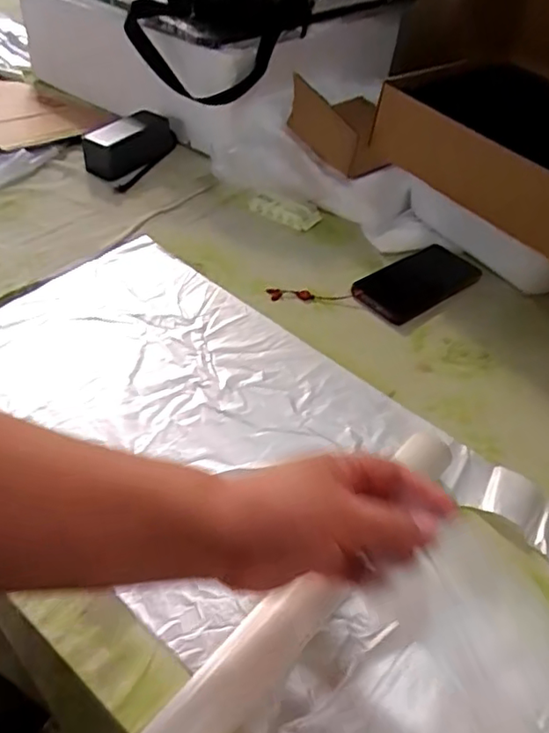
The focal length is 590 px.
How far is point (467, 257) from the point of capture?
2.560 ft

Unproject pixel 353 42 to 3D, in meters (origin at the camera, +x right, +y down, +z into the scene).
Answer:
(0.125, -0.519, 0.958)

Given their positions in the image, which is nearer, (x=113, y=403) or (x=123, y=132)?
(x=113, y=403)

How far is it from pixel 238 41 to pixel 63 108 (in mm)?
359

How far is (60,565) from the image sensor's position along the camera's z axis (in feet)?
1.04

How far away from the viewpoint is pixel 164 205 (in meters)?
0.79

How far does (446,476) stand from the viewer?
51.3cm

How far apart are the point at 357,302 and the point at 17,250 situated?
16.24 inches

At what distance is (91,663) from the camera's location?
0.38 metres

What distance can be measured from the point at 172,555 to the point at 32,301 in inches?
16.13

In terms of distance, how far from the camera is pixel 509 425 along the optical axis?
1.890 feet

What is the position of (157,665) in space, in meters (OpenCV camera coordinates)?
(-0.078, 0.198, 0.385)

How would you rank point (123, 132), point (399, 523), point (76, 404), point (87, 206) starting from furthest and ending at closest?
point (123, 132) > point (87, 206) > point (76, 404) > point (399, 523)

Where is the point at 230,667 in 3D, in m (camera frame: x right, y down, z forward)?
(-0.027, 0.183, 0.356)

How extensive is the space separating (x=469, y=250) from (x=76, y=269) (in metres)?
0.50

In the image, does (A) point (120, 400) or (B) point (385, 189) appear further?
(B) point (385, 189)

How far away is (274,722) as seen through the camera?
36.8 centimetres

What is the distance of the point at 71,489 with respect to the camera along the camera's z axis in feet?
1.00

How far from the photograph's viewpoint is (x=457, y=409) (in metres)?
0.58

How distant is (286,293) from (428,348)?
0.557 feet

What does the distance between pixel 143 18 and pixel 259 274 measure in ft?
1.41

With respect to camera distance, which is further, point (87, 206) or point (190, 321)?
point (87, 206)

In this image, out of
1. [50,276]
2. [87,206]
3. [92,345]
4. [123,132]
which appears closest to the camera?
[92,345]
